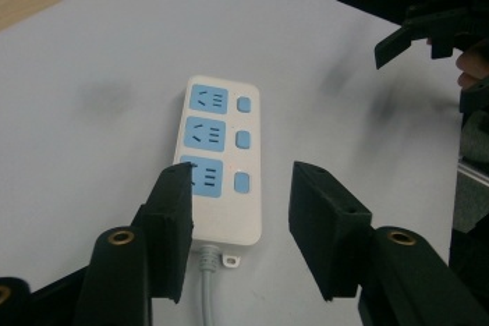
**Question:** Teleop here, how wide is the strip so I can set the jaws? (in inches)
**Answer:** 2.7

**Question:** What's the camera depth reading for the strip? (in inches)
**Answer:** 9.6

